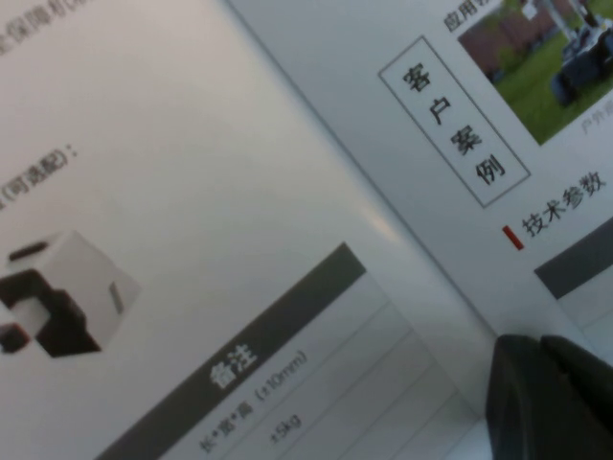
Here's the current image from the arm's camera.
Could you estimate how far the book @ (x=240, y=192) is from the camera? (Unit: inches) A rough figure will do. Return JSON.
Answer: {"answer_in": 5}
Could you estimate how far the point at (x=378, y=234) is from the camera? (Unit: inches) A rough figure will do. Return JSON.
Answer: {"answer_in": 5}
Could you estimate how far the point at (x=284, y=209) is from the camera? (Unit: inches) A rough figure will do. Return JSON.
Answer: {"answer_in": 5}
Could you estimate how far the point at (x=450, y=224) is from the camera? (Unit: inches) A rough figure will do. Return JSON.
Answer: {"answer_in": 5}
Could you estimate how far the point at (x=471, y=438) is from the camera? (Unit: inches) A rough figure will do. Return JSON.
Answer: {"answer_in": 5}
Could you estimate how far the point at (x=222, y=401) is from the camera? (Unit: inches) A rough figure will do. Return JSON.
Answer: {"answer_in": 4}
